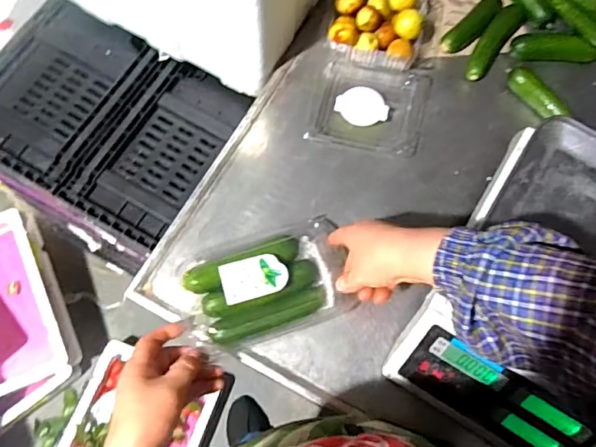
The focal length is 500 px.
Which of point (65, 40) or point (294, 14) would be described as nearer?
point (294, 14)

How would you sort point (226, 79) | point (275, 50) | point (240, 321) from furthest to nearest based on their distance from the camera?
point (226, 79) > point (275, 50) > point (240, 321)

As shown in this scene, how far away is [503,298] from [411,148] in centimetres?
30.6

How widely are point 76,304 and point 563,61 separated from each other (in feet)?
3.916

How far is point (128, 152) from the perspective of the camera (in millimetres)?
691

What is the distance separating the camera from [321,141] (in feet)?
2.043

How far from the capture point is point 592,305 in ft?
1.026

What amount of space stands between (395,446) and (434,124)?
407 millimetres

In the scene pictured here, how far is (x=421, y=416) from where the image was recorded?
0.553 metres

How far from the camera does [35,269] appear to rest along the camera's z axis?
1190 mm

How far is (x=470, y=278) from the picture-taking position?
0.365 meters

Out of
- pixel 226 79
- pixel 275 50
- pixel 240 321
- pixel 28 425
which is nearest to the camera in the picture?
pixel 240 321

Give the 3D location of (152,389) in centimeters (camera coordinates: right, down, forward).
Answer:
(-12.9, 14.7, 44.8)

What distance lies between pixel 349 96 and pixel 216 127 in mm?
205

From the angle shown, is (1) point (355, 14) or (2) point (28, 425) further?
(2) point (28, 425)

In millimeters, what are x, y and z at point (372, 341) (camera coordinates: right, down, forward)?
(81, 129, 551)

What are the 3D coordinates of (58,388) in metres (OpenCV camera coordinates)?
(-0.571, 0.393, 1.209)

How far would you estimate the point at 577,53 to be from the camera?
0.642 metres

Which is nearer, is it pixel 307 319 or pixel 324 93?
pixel 307 319

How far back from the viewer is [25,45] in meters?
0.735

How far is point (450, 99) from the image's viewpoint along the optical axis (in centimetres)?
65.0

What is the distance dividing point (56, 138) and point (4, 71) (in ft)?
0.454

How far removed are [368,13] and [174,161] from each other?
1.049 feet
